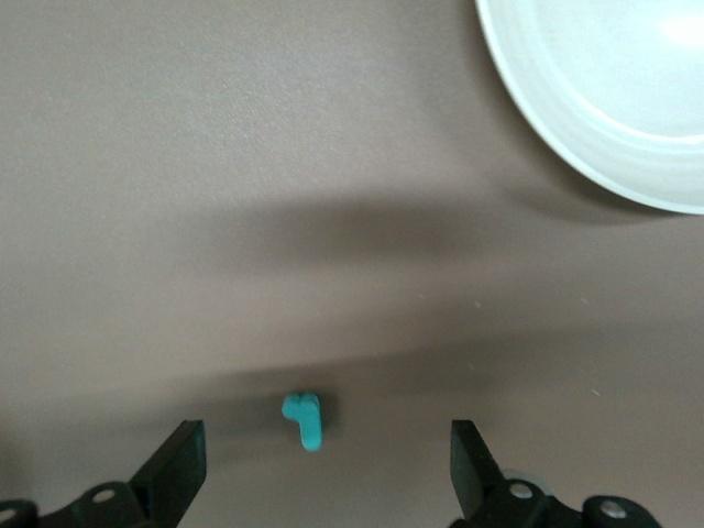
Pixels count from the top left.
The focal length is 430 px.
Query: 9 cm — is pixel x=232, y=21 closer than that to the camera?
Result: no
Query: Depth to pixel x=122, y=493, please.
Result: 10 cm
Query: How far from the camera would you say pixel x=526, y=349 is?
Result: 20 cm
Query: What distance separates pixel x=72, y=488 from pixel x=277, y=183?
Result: 18 cm
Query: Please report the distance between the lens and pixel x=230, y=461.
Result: 21 cm
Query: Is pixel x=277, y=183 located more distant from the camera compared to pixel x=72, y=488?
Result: no
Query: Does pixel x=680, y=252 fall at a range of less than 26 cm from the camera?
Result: yes
